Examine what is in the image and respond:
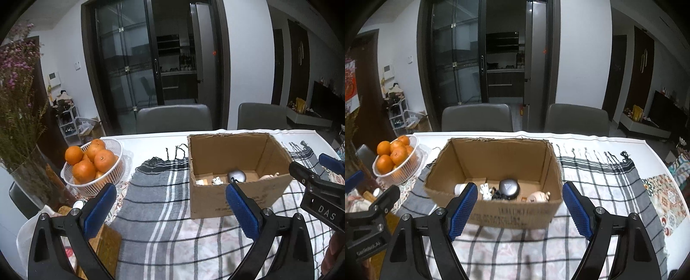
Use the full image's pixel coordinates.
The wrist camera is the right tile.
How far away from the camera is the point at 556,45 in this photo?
3.031 feet

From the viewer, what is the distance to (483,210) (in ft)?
0.625

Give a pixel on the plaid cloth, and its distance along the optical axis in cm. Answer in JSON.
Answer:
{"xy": [599, 185], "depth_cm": 35.4}

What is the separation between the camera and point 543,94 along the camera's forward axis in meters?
1.474

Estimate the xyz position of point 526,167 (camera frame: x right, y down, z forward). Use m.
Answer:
(0.016, 0.046, 0.329)

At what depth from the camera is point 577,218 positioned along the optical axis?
7.0 cm

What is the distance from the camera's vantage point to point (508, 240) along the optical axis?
0.796 ft

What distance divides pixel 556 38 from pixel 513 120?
5.194 ft

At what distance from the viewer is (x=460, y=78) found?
4.084 feet

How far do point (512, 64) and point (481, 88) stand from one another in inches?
87.49

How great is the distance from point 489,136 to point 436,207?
362 millimetres

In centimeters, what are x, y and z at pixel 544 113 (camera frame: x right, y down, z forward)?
(31.4, -43.5, 160.3)

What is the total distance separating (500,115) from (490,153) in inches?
12.58

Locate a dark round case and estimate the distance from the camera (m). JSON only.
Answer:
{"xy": [509, 188], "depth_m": 0.322}

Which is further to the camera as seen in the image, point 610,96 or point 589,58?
point 610,96

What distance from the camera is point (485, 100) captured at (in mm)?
1401

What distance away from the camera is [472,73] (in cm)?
121.5

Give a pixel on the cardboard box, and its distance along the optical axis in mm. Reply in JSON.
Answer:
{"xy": [496, 206], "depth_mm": 179}

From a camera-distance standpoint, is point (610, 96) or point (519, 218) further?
point (610, 96)

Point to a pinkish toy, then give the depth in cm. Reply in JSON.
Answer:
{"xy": [538, 197], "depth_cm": 25.3}

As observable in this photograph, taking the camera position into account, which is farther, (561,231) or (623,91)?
(623,91)
